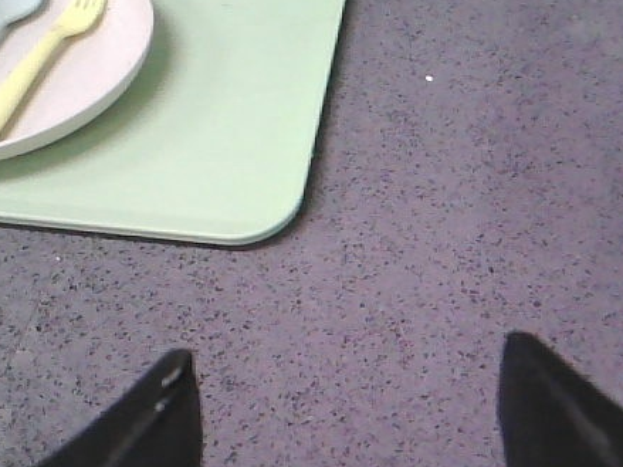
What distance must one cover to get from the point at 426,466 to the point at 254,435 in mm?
72

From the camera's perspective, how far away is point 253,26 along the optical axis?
0.46 metres

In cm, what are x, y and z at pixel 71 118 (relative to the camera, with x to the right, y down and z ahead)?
(-12.8, -6.2, 38.0)

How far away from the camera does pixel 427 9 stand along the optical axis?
47.1cm

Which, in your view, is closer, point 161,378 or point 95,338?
point 161,378

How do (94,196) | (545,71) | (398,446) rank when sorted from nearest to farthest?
(398,446), (94,196), (545,71)

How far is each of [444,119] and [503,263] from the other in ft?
0.34

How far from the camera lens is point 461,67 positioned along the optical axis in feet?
1.42

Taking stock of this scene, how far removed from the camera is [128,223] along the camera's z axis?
0.36 m

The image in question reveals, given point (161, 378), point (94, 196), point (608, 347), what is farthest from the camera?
point (94, 196)

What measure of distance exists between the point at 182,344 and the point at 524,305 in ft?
0.53

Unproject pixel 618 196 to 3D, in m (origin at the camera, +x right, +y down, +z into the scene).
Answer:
(0.163, -0.020, 0.366)

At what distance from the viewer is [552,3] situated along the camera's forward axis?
1.541 ft

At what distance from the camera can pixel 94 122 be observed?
1.357ft

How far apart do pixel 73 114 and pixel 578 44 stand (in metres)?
0.31

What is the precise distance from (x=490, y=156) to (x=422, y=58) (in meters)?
0.09

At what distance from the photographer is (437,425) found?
11.68 inches

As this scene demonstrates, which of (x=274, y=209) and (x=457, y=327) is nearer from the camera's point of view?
(x=457, y=327)

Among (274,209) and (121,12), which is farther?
(121,12)

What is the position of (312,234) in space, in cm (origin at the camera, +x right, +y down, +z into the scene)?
(0.1, 0.1, 35.9)

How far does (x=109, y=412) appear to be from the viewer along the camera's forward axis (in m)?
0.09

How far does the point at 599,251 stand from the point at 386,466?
15.3 centimetres

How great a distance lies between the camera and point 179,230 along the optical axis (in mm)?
349
